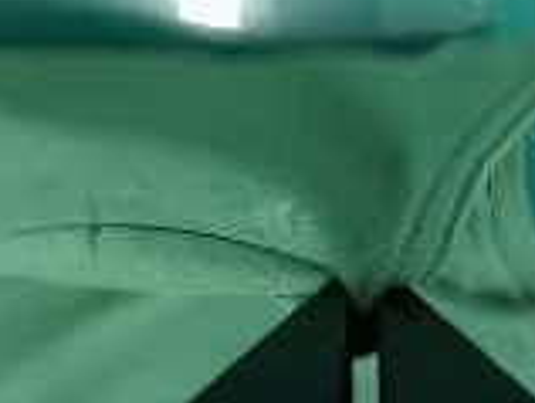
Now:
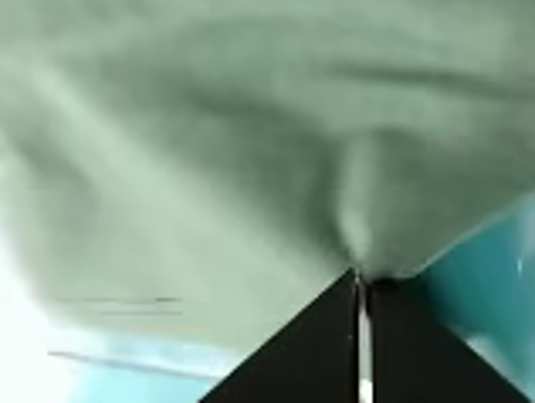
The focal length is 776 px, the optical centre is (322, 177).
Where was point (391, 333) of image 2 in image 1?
on the gripper
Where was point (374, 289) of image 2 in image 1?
on the gripper
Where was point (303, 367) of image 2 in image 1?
on the gripper
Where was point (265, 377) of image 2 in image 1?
on the gripper
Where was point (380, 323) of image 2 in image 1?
on the gripper
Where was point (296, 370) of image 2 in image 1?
on the gripper
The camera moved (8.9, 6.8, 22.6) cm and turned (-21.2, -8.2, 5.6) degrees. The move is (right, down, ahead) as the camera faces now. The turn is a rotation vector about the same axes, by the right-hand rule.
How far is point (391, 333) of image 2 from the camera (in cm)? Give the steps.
Match in image 1: it moves with the camera, so can't triangulate
Depth ~ 13.3 cm
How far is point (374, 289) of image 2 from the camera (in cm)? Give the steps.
Match in image 1: it moves with the camera, so can't triangulate
Depth ~ 15.5 cm
